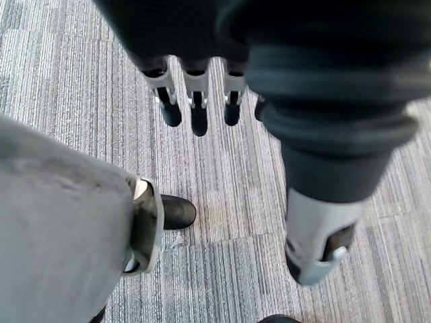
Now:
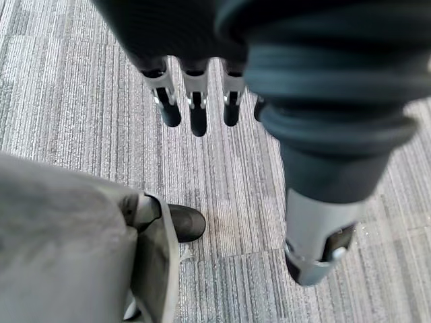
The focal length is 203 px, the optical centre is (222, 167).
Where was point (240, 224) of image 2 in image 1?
[228, 212]
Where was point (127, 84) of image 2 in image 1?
[121, 80]
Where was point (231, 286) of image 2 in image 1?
[220, 268]
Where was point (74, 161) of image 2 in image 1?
hidden
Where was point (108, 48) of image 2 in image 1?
[102, 44]
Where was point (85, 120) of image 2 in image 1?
[80, 114]
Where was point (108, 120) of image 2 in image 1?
[102, 114]
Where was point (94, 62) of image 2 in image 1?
[88, 58]
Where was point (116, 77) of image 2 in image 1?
[109, 72]
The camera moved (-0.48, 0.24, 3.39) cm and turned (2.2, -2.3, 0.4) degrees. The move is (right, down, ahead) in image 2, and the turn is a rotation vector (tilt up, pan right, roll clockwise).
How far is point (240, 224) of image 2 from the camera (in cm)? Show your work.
Match in image 1: (228, 212)
Lens distortion: small
Corrected for the turn = (228, 212) rotated by (-2.2, 2.3, -0.4) degrees = (237, 220)
Parallax in y = 220 - 224 = -4 px, too small to triangulate
Depth ~ 41.8 cm
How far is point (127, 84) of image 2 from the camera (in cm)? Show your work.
Match in image 1: (121, 80)
Lens distortion: small
Corrected for the turn = (121, 80) rotated by (-2.2, 2.3, -0.4) degrees = (132, 91)
Parallax in y = 91 - 84 = 7 px, too small to triangulate
Depth ~ 45.1 cm
